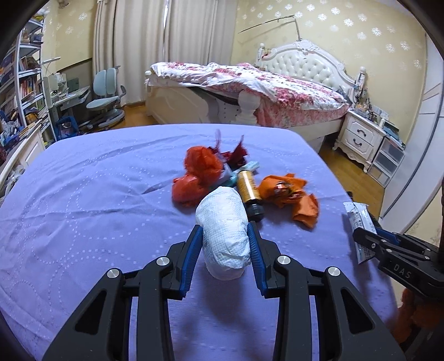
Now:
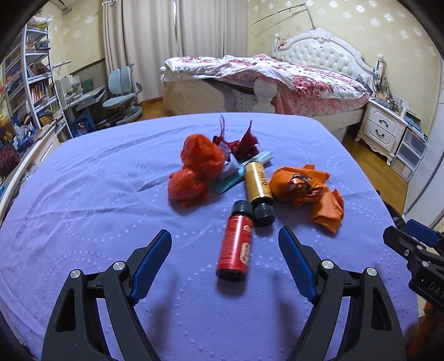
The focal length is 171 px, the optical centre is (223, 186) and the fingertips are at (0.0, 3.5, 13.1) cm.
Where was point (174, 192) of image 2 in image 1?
[180, 195]
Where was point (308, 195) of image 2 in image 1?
[289, 197]
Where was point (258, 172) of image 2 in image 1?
[249, 179]
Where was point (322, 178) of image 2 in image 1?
[301, 185]
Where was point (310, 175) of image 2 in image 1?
[292, 182]
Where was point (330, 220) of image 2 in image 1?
[308, 218]
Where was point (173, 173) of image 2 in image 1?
[177, 178]
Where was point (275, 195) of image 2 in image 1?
[264, 197]
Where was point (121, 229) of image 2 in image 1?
[130, 227]
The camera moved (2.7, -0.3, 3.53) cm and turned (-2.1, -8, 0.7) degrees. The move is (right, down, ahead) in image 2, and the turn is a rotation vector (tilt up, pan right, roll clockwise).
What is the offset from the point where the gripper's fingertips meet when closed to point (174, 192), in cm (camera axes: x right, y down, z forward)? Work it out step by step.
Match in image 1: (180, 195)
Lens distortion: small
Corrected for the turn = (180, 195) rotated by (2.1, 8, -0.7) degrees = (205, 189)
Shift in x = 205 − 174 = 31 px
Pixels from centre = 205 − 223 = -18 px
Depth = (focal length × move right − pixels from centre × move ahead) ÷ shift = (171 × 2.7 − (-18) × 3.53) ÷ 31 = (461.7 − (-63.54)) ÷ 31 = 525.24 ÷ 31 = 16.9 cm
Right of the camera = (x − centre x) × depth ÷ focal length = (174 − 223) × 16.9 ÷ 171 = -4.8 cm
Down from the camera = (y − centre y) × depth ÷ focal length = (192 − 186) × 16.9 ÷ 171 = 0.6 cm
Offset = (right, down, depth) − fingertips = (-4.8, 0.6, 16.9) − (0.0, 3.5, 13.1) = (-4.8, -2.9, 3.8) cm
Between the fingers? no
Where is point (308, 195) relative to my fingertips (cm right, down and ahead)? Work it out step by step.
Match in image 1: (289, 197)
Lens distortion: too large to triangulate
Depth ≈ 15.0 cm
Right of the camera ≈ 8.2 cm
Down from the camera ≈ 0.8 cm
Offset = (right, down, depth) − fingertips = (8.2, 0.8, 15.0) − (0.0, 3.5, 13.1) = (8.2, -2.7, 1.9) cm
Between the fingers? no
